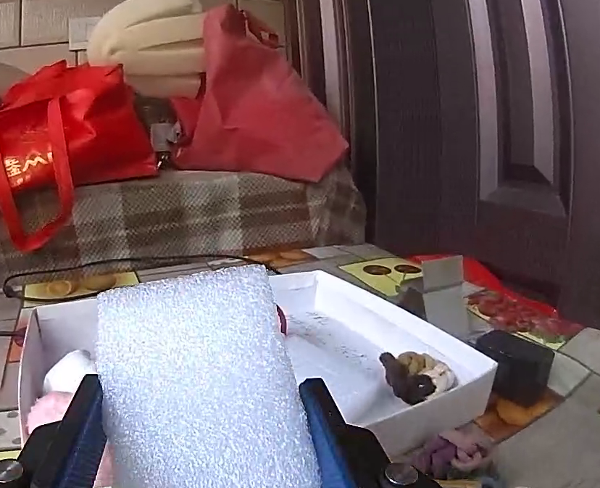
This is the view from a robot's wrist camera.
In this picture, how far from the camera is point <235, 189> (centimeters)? Depth: 73.5 cm.
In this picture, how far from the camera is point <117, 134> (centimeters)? Depth: 65.3 cm.
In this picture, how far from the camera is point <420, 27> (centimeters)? Depth: 85.2 cm.
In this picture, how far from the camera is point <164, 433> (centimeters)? Depth: 9.4 cm.
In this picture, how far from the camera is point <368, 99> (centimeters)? Depth: 85.3 cm.
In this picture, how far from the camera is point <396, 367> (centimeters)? Depth: 31.3 cm.
